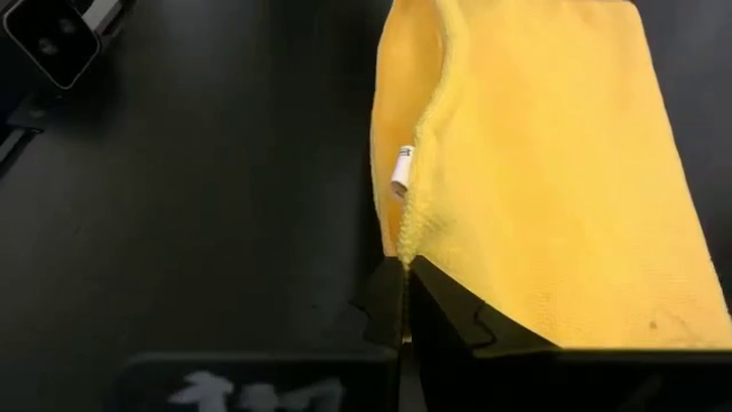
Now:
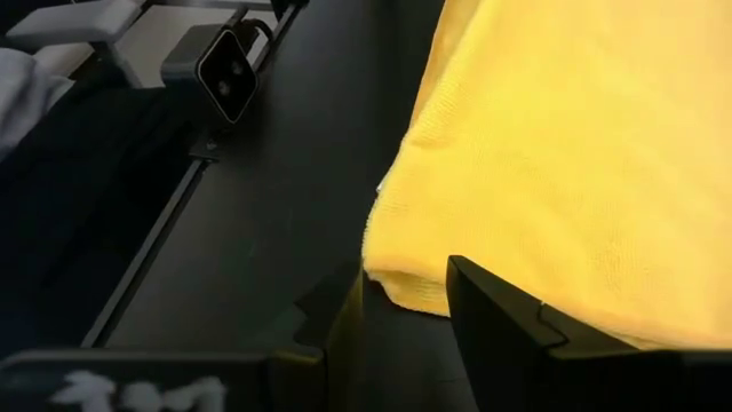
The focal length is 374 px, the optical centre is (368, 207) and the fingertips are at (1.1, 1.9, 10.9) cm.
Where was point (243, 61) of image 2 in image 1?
[75, 19]
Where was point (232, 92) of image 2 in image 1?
[61, 52]
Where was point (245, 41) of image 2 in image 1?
[80, 0]
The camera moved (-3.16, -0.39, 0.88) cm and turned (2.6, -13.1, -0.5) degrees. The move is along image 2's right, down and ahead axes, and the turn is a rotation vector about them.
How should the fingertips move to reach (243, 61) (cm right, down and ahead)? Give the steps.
In image 1: (75, 19)
Lens distortion: small
With the camera's turn undone = (75, 19) rotated by (-2.6, 13.1, 0.5) degrees = (199, 61)
Disparity in x = 199 - 243 = -44 px
Pixels from centre = 199 - 368 = -169 px
Depth = (focal length * move right - pixels from centre * move ahead) / disparity = (374 * (-3.16) - (-169) * 0.88) / (-44) = (-1181.84 - (-148.72)) / (-44) = -1033.12 / (-44) = 23.5 cm
Right of the camera: about -7.9 cm
Down from the camera: about -9.3 cm
Offset = (right, down, depth) - fingertips = (-7.9, -9.3, 23.5) - (1.1, 1.9, 10.9) = (-9.0, -11.2, 12.6) cm
Would closing now pinch that exact spot? no
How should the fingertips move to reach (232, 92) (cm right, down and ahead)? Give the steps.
In image 1: (61, 52)
Lens distortion: small
With the camera's turn undone = (61, 52) rotated by (-2.6, 13.1, 0.5) degrees = (188, 89)
Disparity in x = 188 - 232 = -44 px
Pixels from centre = 188 - 368 = -180 px
Depth = (focal length * move right - pixels from centre * move ahead) / disparity = (374 * (-3.16) - (-180) * 0.88) / (-44) = (-1181.84 - (-158.4)) / (-44) = -1023.44 / (-44) = 23.3 cm
Right of the camera = (x - centre x) * depth / focal length = (232 - 368) * 23.3 / 374 = -8.5 cm
Down from the camera = (y - centre y) * depth / focal length = (92 - 207) * 23.3 / 374 = -7.2 cm
Offset = (right, down, depth) - fingertips = (-8.5, -7.2, 23.3) - (1.1, 1.9, 10.9) = (-9.6, -9.1, 12.4) cm
Would closing now pinch that exact spot? no
